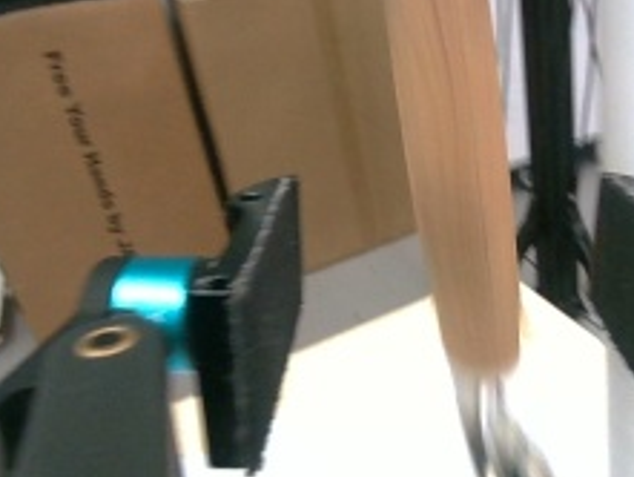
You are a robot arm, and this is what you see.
Query: From this vantage point, how far off is point x=371, y=58? (in feet) No need to be exact. Digits only.
Result: 6
Query: Guess how far point x=302, y=406 is from the lens. (in feet) No need to be exact. Digits only.
Result: 2
Query: What's the camera depth reading for point x=55, y=283? (in feet) No need to be exact. Digits only.
Result: 6
Query: What depth does the camera see point x=391, y=176 at? (in feet) No need to be exact. Digits only.
Result: 7
